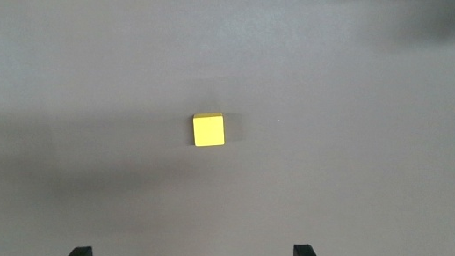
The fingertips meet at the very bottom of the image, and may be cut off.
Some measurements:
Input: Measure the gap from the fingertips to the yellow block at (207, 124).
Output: 40.8 centimetres
